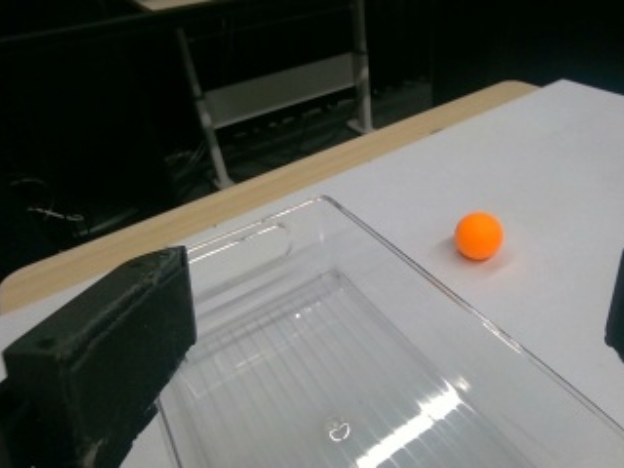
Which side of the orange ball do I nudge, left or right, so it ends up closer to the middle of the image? Right.
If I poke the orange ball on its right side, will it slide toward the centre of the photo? Yes.
